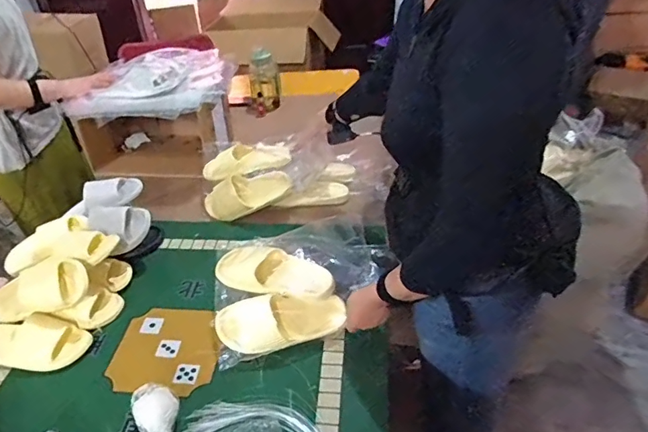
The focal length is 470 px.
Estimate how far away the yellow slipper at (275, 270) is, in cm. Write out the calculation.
Edges: (215, 272), (332, 274)
Actual size parallel to the image plane ≈ 23.6 cm
Apparent size = √((332 - 215)² + (274 - 272)²) = 117 px
Distance = focal length · actual size / apparent size = 470 · 23.6 / 117 = 94.8 cm
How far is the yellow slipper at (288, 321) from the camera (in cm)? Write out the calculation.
Edges: (217, 336), (345, 304)
Actual size parallel to the image plane ≈ 25.8 cm
Apparent size = √((345 - 217)² + (336 - 304)²) = 132 px
Distance = focal length · actual size / apparent size = 470 · 25.8 / 132 = 91.9 cm
